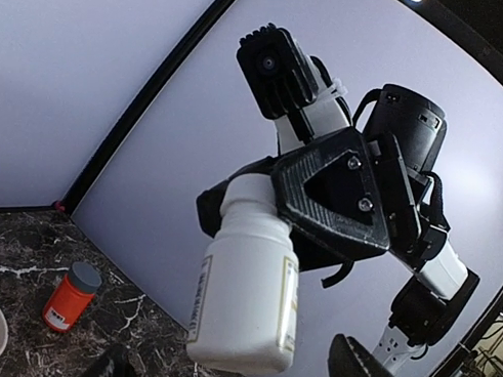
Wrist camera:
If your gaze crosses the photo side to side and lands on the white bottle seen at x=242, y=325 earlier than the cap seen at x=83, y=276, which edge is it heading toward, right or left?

left

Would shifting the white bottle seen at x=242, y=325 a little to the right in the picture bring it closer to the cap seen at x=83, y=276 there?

no

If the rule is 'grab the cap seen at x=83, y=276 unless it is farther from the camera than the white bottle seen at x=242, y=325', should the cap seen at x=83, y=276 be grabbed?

no

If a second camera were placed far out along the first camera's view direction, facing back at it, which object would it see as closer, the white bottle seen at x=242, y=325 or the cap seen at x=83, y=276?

the cap

